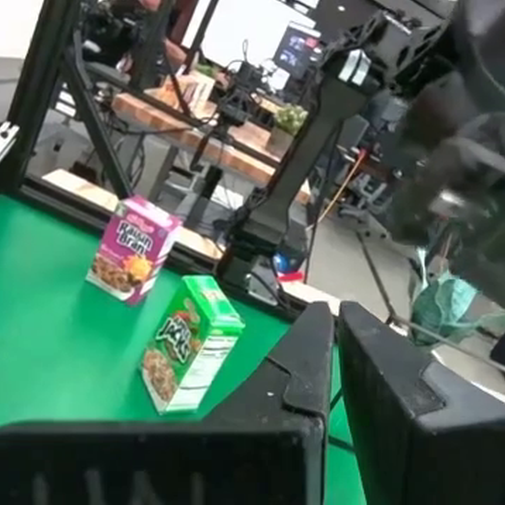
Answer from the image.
(1) Determine the physical width of the pink cereal box at (140, 232). I need it in cm. Tell me briefly.
Solution: 7.9 cm wide.
(2) what depth is the pink cereal box at (140, 232) at
I need it in cm. Tell me briefly.
Solution: Approximately 55.8 cm.
(3) Need the pink cereal box at (140, 232)'s length. I need it in cm. Answer in a sentence.
Solution: It's 12.7 cm long.
(4) What size is the green box at (199, 330) along its longest edge? I need it in cm. Tell me briefly.
Solution: around 13.6 cm
(5) The pink cereal box at (140, 232) is how far from the green box at (199, 330)? I need it in cm. Answer in a sentence.
Solution: I'd say 18.8 cm.
